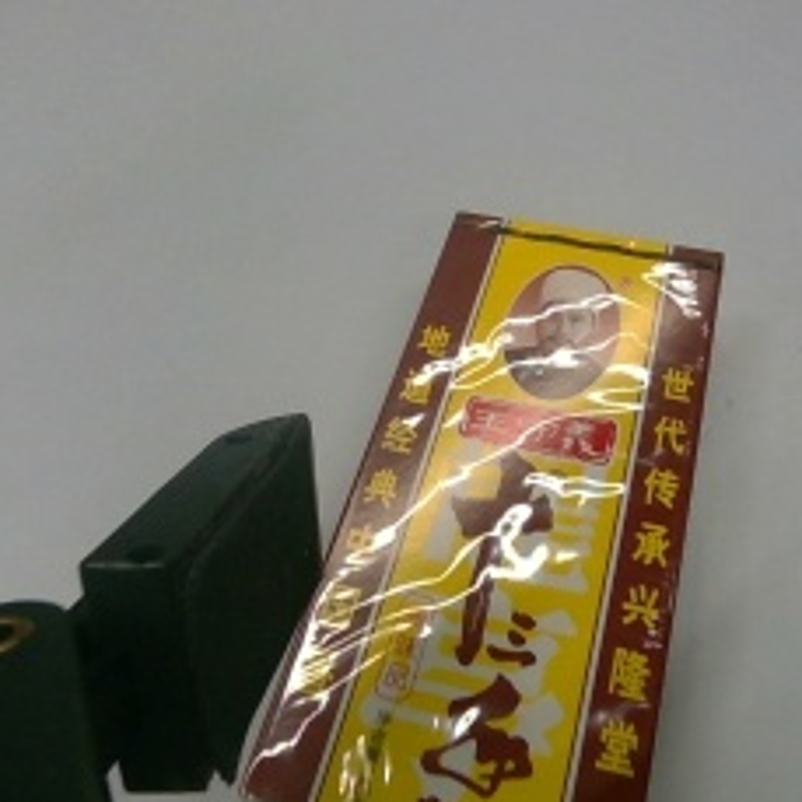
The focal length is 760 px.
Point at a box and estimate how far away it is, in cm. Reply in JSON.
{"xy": [460, 712], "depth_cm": 11.5}
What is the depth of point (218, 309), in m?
0.185
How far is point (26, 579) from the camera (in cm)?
15.3
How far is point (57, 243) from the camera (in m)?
0.198
